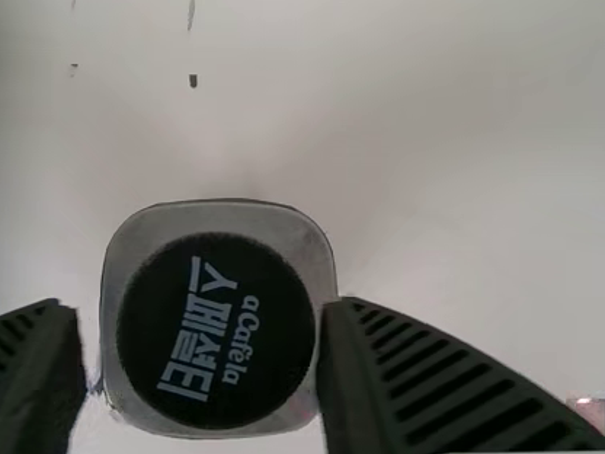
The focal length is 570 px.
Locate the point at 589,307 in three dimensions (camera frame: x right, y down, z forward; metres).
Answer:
(0.141, 0.040, 0.293)

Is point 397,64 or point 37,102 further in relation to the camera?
point 397,64

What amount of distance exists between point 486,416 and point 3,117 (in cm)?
26.2

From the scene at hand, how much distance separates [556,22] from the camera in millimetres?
307

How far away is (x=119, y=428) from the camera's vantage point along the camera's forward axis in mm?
256

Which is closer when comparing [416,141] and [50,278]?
[50,278]

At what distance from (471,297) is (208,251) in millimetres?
208

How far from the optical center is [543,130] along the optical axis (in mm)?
300

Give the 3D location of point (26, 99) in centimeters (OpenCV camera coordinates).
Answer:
(-13.4, -6.2, 26.8)

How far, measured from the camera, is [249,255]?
0.107 m

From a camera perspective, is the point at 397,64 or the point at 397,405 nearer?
the point at 397,405

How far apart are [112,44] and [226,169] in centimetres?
8.4

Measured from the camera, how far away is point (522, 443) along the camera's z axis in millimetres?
80

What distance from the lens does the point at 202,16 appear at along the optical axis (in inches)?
11.17

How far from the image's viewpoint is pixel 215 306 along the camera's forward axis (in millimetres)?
104

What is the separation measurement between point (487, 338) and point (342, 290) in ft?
0.246

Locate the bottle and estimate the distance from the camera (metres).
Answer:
[211, 379], 0.102 metres

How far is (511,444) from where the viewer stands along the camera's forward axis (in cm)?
8.0
